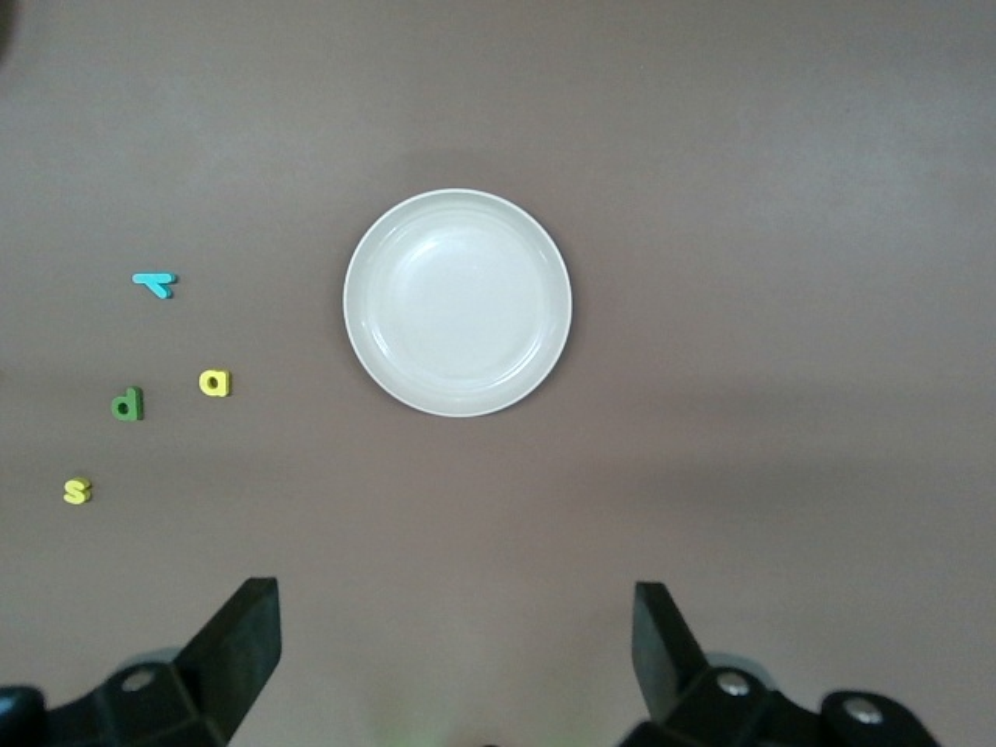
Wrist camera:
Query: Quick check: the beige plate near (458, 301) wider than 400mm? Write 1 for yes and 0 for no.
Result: 0
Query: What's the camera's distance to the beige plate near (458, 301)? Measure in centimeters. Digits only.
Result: 54.3
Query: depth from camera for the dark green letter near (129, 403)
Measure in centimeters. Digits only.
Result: 56.3
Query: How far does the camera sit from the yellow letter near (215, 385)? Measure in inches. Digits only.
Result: 22.3
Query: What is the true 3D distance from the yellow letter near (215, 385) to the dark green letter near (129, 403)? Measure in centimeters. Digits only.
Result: 8.2
